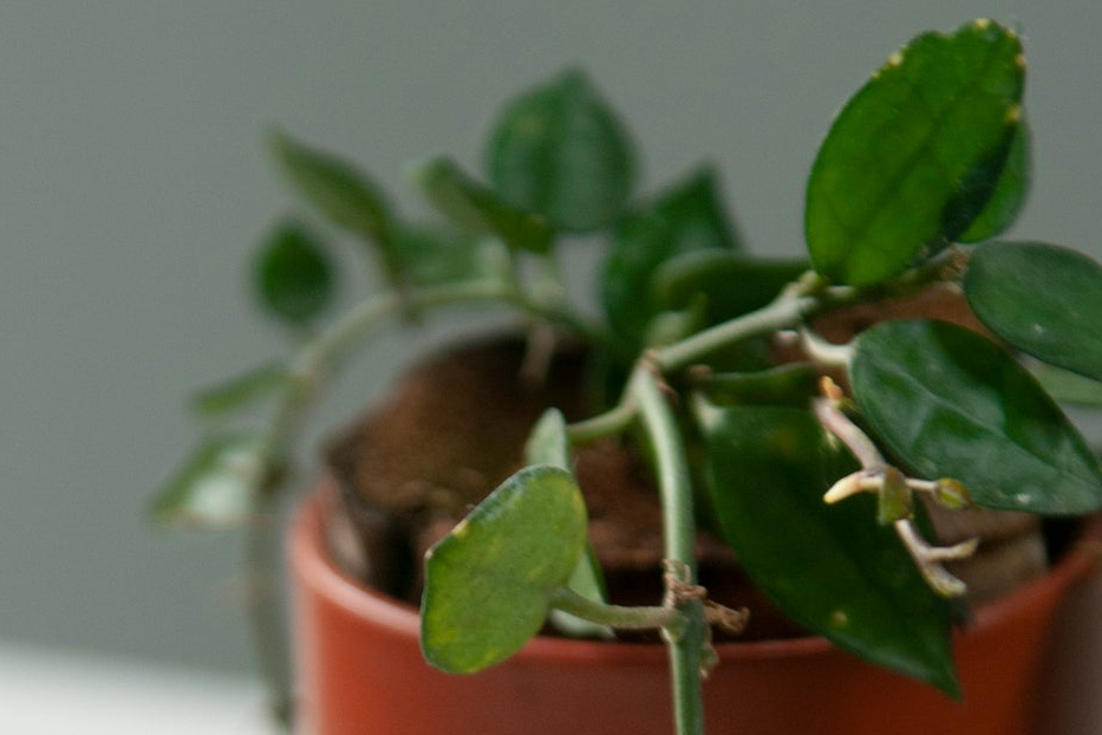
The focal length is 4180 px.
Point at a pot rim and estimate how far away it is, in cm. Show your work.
Location: (741, 651)
Endpoints: (293, 574), (1095, 574)
Span in the image = 1095 - 293 = 802 px
Real span ≈ 8.0 cm
Depth = focal length × real span / span in the image = 4180 × 8.0 / 802 = 41.7 cm
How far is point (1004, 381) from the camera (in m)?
0.368
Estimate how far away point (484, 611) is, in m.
0.361
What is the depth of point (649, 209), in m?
0.435
